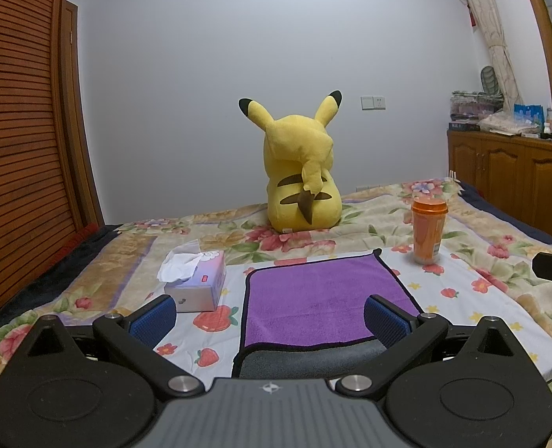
**Less than 10 inches between the lens and the tissue box at 197,284? Format: JSON**
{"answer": false}

**The purple towel at 321,300 nearer to the lens than the spot at 428,79? Format: JSON**
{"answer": true}

**does the bed at 505,272 exceed 33 inches in distance from the camera
Format: JSON**
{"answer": false}

**Find the distance between the spot at 432,191 and the camera. (Unit: inches) Format: JSON**
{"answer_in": 42.3}

**is the yellow plush toy at 301,178 more distant from the lens than the spot at 409,62
Format: JSON**
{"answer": false}

